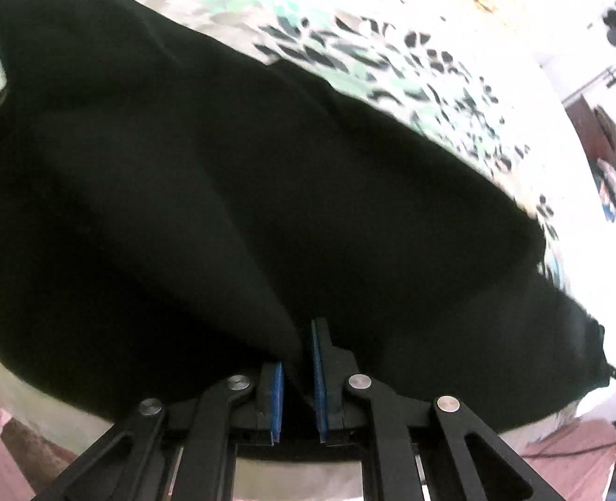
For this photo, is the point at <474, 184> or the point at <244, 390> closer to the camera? The point at <244, 390> sits closer.
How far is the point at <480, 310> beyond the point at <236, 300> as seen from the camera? Approximately 3 in.
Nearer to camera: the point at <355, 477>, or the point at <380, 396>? Looks like the point at <380, 396>.
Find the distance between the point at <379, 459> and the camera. 2 in.
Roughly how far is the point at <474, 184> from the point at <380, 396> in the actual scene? ~7 in
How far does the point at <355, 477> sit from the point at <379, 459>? Roughly 5 in.
